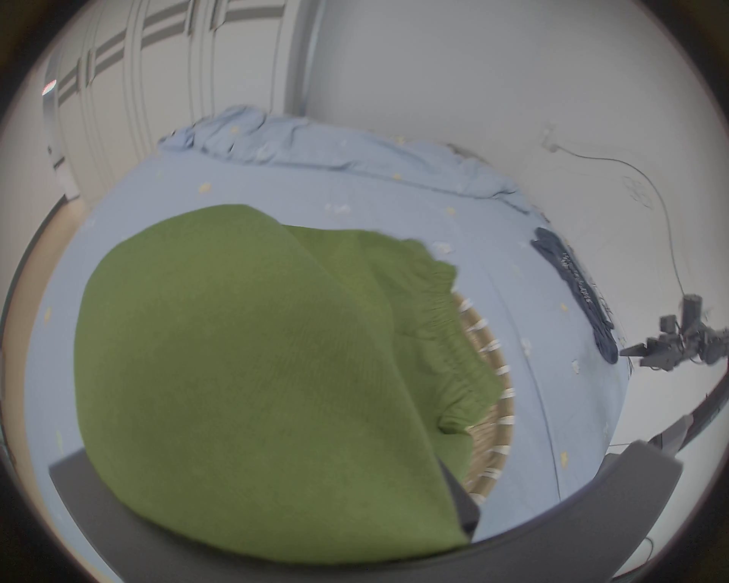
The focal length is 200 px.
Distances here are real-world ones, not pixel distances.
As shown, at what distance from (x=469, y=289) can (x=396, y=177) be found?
39.3 cm

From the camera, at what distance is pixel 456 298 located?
0.663 ft

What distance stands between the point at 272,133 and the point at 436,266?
619mm

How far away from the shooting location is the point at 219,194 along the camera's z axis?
31.5 centimetres

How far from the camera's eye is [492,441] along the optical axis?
136 millimetres

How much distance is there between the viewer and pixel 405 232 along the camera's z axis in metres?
0.380

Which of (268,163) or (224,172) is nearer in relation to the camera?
(224,172)

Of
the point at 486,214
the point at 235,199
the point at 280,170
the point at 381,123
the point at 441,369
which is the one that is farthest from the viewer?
the point at 381,123

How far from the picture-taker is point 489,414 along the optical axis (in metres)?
0.156

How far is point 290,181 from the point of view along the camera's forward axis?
0.389m

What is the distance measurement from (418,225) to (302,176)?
11.64 inches

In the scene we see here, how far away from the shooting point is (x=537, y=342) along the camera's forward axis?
1.029ft

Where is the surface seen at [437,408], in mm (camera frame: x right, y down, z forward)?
(55, 90, 131)

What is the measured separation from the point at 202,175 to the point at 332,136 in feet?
1.294

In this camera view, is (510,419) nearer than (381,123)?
Yes

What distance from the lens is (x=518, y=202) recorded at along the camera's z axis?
0.773 meters

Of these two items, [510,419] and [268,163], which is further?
[268,163]

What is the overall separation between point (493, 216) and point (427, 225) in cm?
39.2

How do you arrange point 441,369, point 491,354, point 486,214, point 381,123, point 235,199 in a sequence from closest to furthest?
point 441,369, point 491,354, point 235,199, point 486,214, point 381,123

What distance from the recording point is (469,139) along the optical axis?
130.0cm

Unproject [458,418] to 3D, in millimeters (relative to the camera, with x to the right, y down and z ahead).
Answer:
(73, 99, 127)

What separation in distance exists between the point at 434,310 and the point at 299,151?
1.770ft

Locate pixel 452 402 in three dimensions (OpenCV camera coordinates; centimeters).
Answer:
(6.8, 8.5, 13.1)
